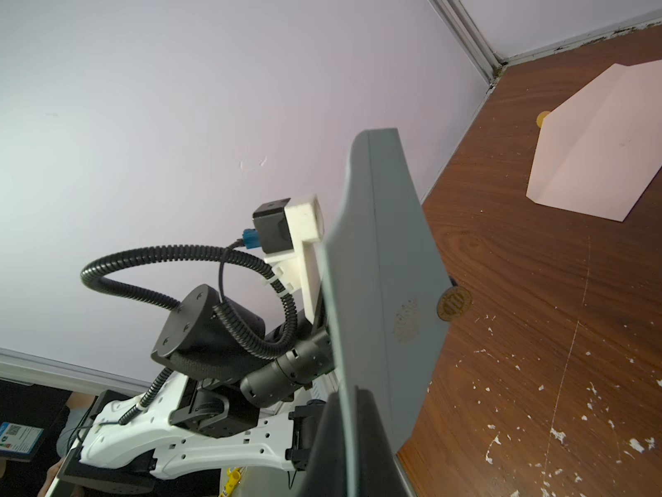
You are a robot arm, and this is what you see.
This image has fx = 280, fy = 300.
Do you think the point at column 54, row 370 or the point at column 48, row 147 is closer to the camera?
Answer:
the point at column 48, row 147
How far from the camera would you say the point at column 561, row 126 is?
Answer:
46.0 cm
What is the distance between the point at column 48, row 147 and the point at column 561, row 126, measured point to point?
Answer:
86.5 cm
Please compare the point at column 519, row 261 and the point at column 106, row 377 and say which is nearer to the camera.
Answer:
the point at column 519, row 261
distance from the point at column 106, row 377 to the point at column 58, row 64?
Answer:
55.0 cm
